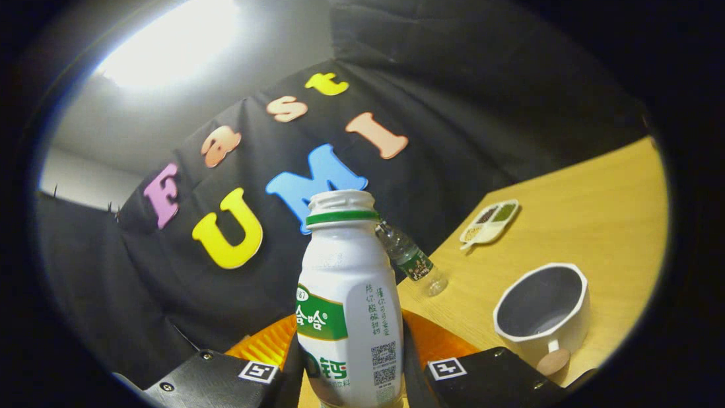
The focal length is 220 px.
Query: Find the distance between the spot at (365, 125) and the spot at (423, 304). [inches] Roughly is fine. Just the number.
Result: 35
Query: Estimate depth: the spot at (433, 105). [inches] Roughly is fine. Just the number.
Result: 37
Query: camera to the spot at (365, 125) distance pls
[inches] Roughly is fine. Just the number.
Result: 39
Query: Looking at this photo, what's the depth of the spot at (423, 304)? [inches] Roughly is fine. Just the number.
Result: 15
